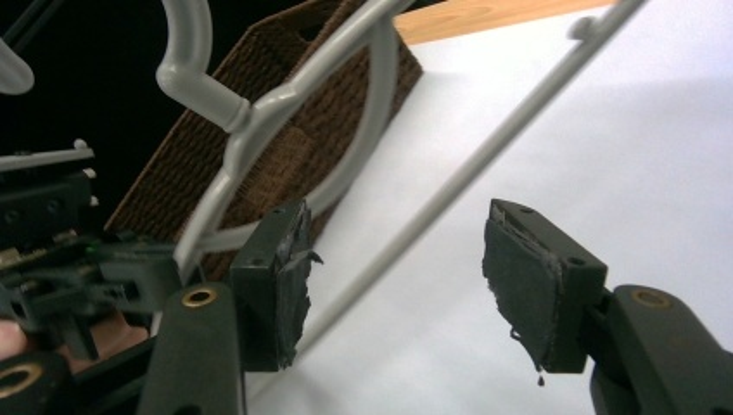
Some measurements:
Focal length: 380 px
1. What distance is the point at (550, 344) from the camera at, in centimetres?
7.5cm
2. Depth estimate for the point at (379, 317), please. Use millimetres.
287mm
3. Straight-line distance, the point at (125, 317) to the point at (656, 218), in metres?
0.295m
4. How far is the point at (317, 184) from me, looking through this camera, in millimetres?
361mm
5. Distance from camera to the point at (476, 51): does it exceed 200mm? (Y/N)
Y
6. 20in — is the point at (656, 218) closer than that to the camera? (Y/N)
Y
